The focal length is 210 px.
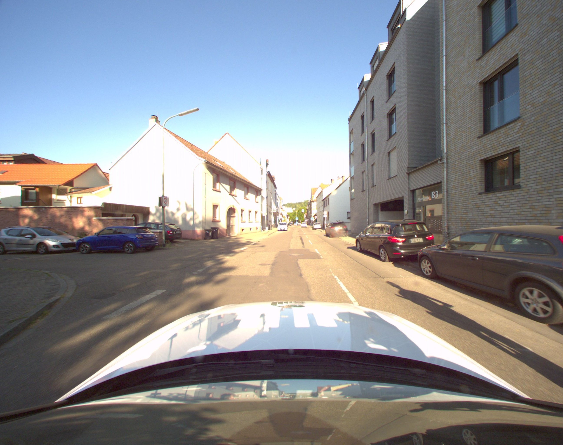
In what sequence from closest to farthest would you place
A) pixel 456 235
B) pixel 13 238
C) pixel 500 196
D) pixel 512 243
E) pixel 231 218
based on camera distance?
pixel 512 243
pixel 456 235
pixel 500 196
pixel 13 238
pixel 231 218

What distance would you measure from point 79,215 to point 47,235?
9.46ft

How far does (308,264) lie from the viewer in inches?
299

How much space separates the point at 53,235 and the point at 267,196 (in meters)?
28.6

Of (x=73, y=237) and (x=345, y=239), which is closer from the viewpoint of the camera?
(x=73, y=237)

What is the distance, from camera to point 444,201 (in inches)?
385

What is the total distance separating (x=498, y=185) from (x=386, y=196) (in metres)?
8.24

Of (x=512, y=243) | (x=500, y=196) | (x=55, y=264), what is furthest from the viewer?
(x=55, y=264)

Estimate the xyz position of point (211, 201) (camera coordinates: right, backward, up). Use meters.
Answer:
(-6.90, -19.70, 1.82)

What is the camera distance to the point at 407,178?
13000 mm

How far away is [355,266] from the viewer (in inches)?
298

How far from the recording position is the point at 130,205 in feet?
55.2

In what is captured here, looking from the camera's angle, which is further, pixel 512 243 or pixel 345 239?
pixel 345 239

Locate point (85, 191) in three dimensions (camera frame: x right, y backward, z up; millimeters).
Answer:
(-17443, -18399, 2550)

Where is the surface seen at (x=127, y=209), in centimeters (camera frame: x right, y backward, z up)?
(-1245, -1663, 95)

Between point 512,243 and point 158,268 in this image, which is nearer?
point 512,243

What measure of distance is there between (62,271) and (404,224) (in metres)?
12.0

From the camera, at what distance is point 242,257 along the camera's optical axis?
9.26 m

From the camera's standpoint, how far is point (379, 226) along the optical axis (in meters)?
9.08

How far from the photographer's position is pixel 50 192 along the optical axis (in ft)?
64.3

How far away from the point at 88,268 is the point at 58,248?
22.2 feet

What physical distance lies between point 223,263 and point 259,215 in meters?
24.9

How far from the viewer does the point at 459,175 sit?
893 cm
